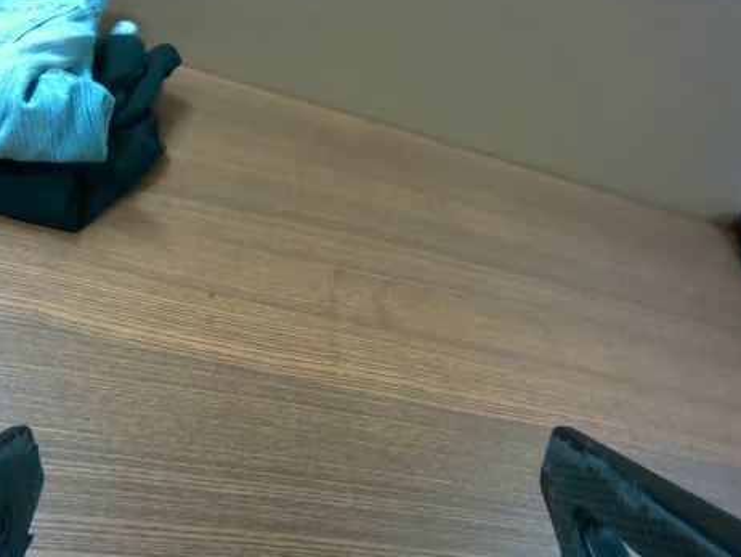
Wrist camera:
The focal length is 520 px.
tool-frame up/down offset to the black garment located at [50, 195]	0.8 inches down
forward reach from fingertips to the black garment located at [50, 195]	8.4 inches
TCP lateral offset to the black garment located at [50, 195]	5.5 inches left
